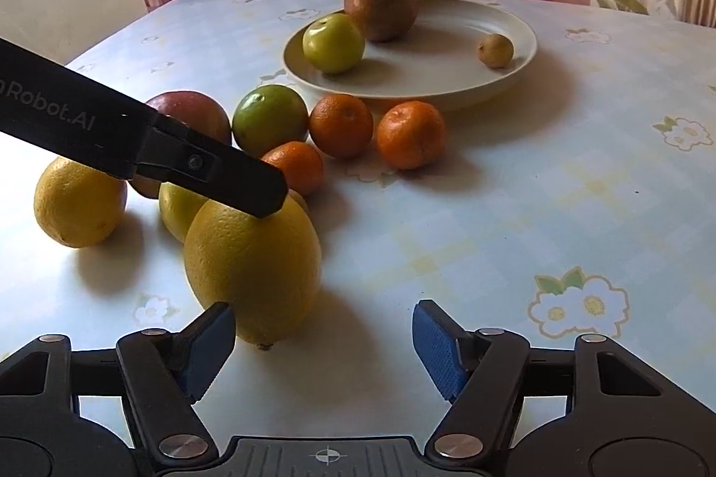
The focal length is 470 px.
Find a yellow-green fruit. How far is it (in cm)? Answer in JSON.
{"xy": [261, 266], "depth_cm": 15.6}
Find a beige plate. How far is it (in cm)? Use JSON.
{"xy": [432, 66], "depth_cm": 34.2}
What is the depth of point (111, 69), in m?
0.485
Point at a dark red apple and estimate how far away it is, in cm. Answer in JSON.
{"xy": [380, 0], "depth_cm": 35.4}
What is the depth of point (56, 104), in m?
0.091
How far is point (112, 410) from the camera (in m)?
0.156
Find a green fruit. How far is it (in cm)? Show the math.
Pixel: (272, 116)
Opposite edges: (232, 132), (305, 104)
Size in the image = √((305 − 232)² + (132 − 104)²) = 78 px
True size ≈ 4.5 cm
Depth = focal length × true size ÷ size in the image = 470 × 4.5 ÷ 78 = 27.1 cm
